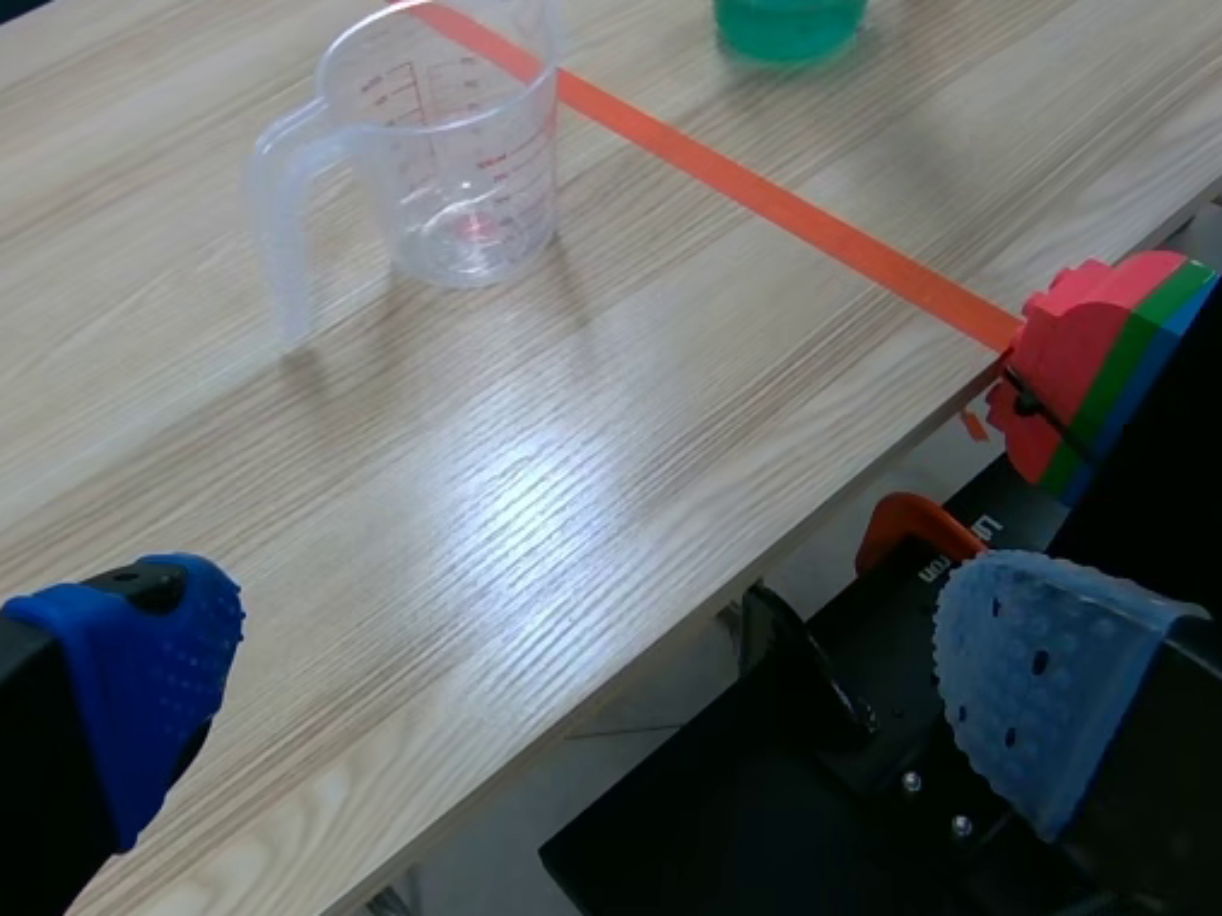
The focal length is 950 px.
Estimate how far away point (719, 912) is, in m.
0.475
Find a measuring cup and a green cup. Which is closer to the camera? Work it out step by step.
Measuring cup: pixel (439, 92), depth ≈ 39.6 cm
Green cup: pixel (782, 10), depth ≈ 44.5 cm
Depths: 39.6 < 44.5
Answer: measuring cup
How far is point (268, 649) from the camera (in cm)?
31.9
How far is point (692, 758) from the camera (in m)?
0.515
